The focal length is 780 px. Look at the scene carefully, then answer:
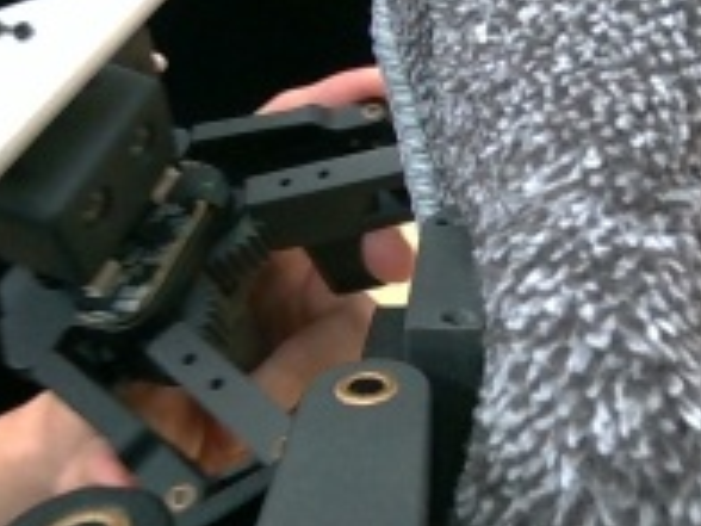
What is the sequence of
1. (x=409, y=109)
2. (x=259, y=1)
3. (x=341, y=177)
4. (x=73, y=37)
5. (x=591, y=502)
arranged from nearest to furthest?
(x=591, y=502) < (x=409, y=109) < (x=73, y=37) < (x=341, y=177) < (x=259, y=1)

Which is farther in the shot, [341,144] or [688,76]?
[341,144]

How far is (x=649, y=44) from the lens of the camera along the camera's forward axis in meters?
0.078

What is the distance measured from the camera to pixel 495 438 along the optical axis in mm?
70

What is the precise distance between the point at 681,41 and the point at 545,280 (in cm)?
3.0

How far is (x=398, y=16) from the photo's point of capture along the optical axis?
0.115m

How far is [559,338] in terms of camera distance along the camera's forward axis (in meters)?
0.070

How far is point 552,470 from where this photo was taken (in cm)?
6.5

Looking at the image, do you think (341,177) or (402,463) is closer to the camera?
(402,463)

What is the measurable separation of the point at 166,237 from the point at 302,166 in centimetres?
3.6

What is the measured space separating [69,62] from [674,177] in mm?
116

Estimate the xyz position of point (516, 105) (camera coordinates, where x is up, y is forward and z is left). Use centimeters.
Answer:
(1.7, 8.3, -1.8)

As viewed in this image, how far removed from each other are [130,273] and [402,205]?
0.064m

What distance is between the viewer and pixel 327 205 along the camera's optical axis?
0.636 ft

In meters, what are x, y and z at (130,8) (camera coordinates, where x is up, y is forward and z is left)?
(0.050, 0.159, 0.042)

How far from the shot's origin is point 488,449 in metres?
0.070

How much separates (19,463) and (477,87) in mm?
236

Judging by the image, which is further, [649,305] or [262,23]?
[262,23]

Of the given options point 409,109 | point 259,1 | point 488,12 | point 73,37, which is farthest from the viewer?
point 259,1

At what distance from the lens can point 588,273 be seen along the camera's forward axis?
72 millimetres

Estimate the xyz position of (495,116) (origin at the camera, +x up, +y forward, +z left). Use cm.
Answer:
(1.6, 8.5, -1.6)

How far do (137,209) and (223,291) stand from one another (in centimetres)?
2.8

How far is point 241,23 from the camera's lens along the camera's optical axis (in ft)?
3.360
